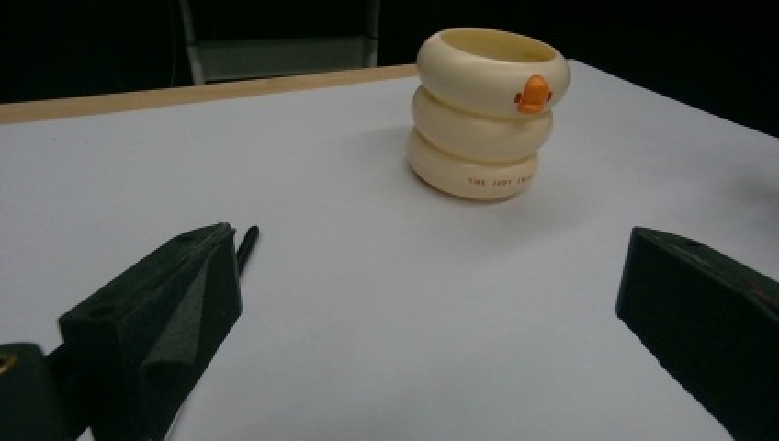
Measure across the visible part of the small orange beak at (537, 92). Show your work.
Real size ≈ 2.1 cm
Endpoints: (525, 111), (545, 80)
Size in pixels = √((545 - 525)² + (111 - 80)²) = 37 px
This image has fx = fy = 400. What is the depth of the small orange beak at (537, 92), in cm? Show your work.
Depth = focal length × real size / size in pixels = 400 × 2.1 / 37 = 22.7 cm
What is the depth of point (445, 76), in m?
0.247
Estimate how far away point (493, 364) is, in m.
0.190
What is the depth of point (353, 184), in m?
0.297
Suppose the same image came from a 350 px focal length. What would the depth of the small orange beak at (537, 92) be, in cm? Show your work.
Depth = focal length × real size / size in pixels = 350 × 2.1 / 37 = 19.9 cm
